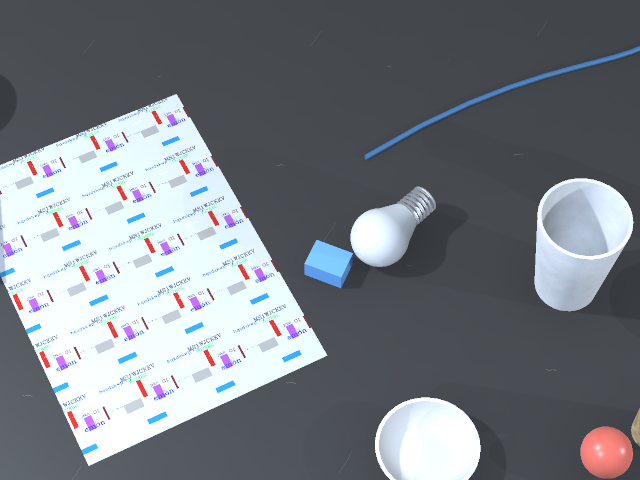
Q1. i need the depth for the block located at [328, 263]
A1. 1.2 m

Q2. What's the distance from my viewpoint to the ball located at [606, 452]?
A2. 1.1 m

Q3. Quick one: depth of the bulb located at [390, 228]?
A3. 1.2 m

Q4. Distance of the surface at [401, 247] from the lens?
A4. 1.2 m

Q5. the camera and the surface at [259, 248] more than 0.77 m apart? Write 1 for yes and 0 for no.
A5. 1

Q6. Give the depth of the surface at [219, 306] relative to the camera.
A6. 1.2 m

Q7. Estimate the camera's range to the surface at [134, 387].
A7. 1.2 m

